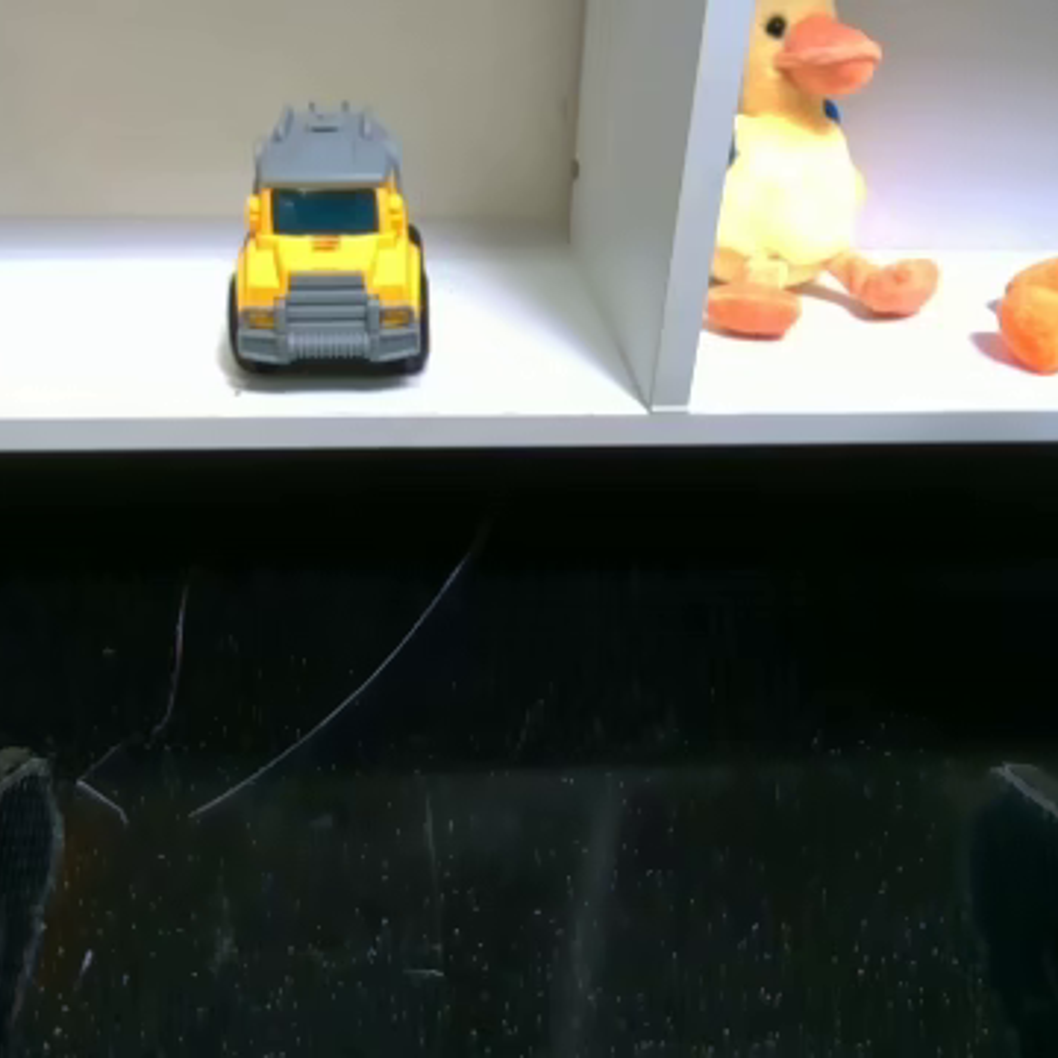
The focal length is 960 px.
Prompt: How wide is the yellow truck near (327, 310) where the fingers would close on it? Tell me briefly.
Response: Maybe 51 millimetres.

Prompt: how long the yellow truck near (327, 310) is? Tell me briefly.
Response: It's 83 millimetres long.

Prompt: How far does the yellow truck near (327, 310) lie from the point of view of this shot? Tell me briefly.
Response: The depth is 281 millimetres.

